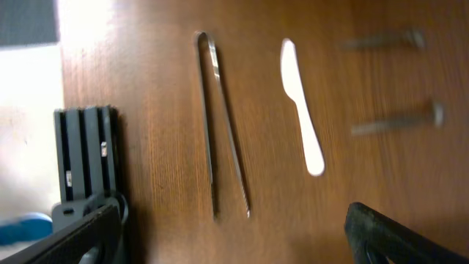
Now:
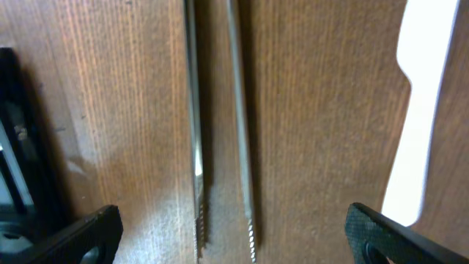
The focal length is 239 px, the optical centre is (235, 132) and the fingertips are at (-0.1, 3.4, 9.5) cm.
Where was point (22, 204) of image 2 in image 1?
[108, 189]
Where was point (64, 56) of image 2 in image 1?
[142, 108]
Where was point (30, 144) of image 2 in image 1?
[117, 154]
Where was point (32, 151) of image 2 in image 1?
[117, 159]
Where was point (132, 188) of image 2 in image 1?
[170, 178]
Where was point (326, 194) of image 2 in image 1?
[278, 164]
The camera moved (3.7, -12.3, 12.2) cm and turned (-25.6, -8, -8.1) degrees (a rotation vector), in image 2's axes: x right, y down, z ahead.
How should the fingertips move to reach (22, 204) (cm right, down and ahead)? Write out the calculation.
In image 1: (108, 189)
Lens distortion: small
Corrected for the turn = (108, 189) rotated by (25.6, 8, 8.1) degrees = (148, 65)
Shift in y = 65 - 204 = -139 px
Pixels from centre = 65 - 132 = -67 px
Depth = (focal length × move down - pixels from centre × move ahead) / shift = (239 × (-12.3) - (-67) × 12.2) / (-139) = (-2939.7 - (-817.4)) / (-139) = -2122.3 / (-139) = 15.3 cm
Right of the camera ≈ -13.9 cm
Down from the camera ≈ 4.7 cm
Offset = (right, down, depth) - fingertips = (-13.9, 4.7, 15.3) - (-0.1, 3.4, 9.5) = (-13.8, 1.3, 5.8) cm
Between the fingers? no
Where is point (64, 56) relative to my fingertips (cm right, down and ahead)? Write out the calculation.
In image 1: (142, 108)
Lens distortion: small
Corrected for the turn = (142, 108) rotated by (25.6, 8, 8.1) degrees = (180, -22)
Shift in x = 180 - 64 = 116 px
Pixels from centre = 180 - 235 = -55 px
Depth = (focal length × move right - pixels from centre × move ahead) / shift = (239 × 3.7 - (-55) × 12.2) / 116 = (884.3 - (-671)) / 116 = 1555.3 / 116 = 13.4 cm
Right of the camera ≈ -9.8 cm
Down from the camera ≈ -4.3 cm
Offset = (right, down, depth) - fingertips = (-9.8, -4.3, 13.4) - (-0.1, 3.4, 9.5) = (-9.7, -7.7, 3.9) cm
Between the fingers? no
